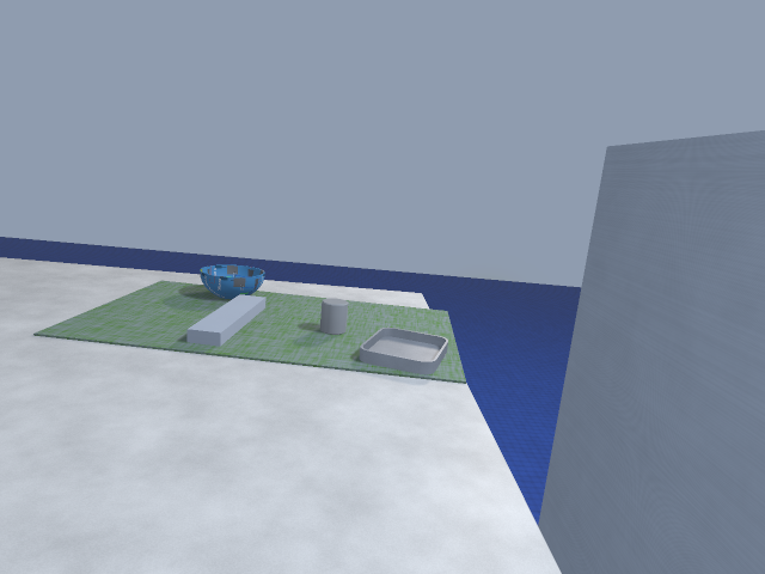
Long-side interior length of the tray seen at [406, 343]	0.085 m
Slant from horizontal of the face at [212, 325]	1 deg
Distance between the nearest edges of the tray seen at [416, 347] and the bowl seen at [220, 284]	0.198 m
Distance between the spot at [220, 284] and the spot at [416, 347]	0.270 m
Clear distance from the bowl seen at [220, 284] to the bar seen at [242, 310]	0.010 m
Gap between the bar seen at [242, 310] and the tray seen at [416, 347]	0.136 m
